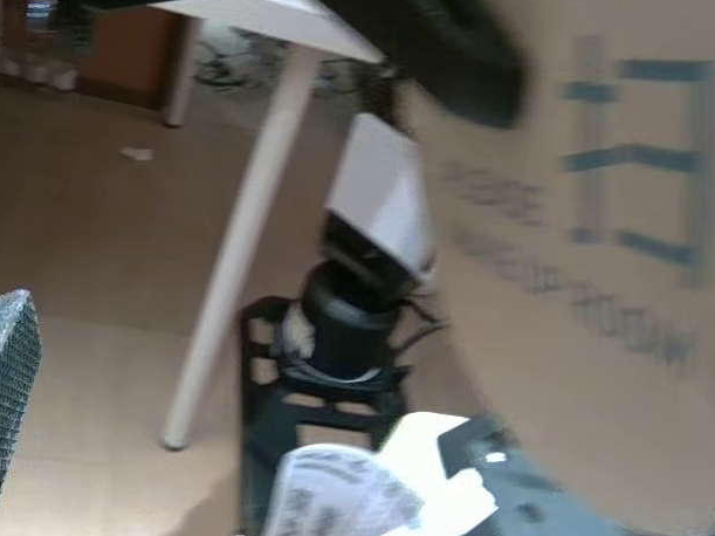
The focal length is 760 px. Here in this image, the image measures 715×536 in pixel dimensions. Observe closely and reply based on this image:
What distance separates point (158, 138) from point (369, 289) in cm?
139.6

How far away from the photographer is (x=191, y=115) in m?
2.017

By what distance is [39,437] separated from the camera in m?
1.079

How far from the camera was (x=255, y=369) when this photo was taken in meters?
0.628

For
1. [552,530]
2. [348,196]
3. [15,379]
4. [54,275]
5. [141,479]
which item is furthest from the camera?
[54,275]

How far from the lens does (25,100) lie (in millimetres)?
1746

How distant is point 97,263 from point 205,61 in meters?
0.944

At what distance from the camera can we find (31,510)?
983mm

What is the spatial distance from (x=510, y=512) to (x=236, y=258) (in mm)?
739

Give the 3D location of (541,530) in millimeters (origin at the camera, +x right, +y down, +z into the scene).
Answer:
(60, 87, 254)

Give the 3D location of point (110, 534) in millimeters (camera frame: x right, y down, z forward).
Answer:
(-346, 372, 1008)

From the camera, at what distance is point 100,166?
167.4 centimetres

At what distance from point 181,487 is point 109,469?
0.114 meters

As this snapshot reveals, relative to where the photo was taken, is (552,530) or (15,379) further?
(552,530)

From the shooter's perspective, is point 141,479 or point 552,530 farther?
point 141,479

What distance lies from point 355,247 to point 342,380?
12.4cm

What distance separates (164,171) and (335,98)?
2.998 feet

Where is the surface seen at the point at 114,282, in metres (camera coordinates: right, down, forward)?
(-0.463, 0.026, 1.407)

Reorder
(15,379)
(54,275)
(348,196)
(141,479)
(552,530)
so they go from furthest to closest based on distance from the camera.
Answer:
(54,275) → (141,479) → (348,196) → (552,530) → (15,379)

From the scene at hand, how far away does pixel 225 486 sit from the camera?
116.5cm

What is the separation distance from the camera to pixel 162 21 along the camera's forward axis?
5.924 feet

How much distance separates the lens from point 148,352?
1.304 metres

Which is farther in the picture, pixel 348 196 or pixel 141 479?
pixel 141 479
